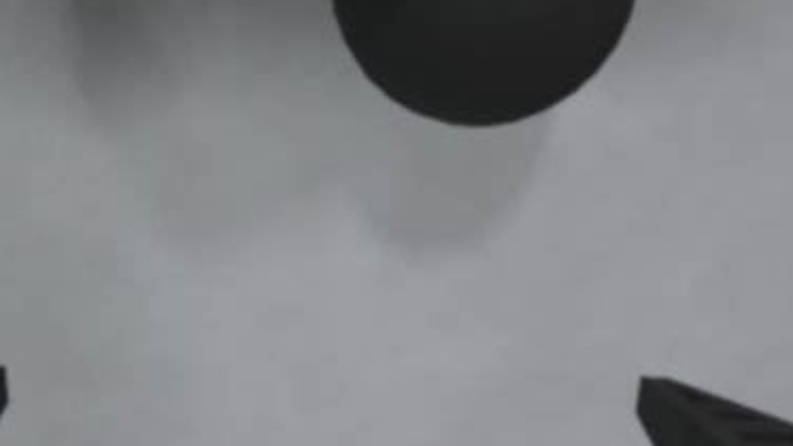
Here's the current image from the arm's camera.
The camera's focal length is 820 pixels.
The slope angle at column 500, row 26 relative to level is 10 deg.
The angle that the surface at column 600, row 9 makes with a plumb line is 63 deg.
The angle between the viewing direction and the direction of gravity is 29 deg.
